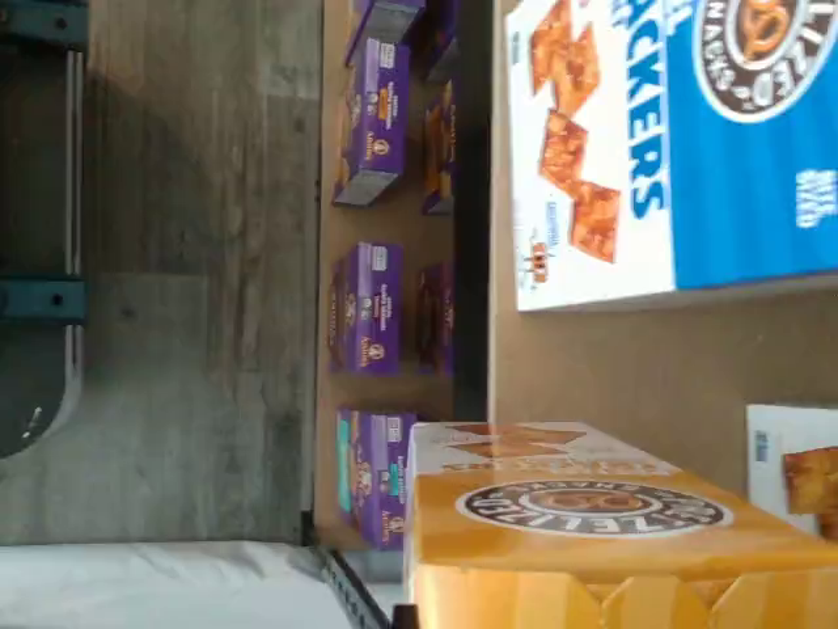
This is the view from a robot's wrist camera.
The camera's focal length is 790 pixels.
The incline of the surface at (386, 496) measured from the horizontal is 6 degrees.
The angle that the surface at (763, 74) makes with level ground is 88 degrees.
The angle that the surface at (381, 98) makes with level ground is 3 degrees.
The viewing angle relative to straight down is 16 degrees.
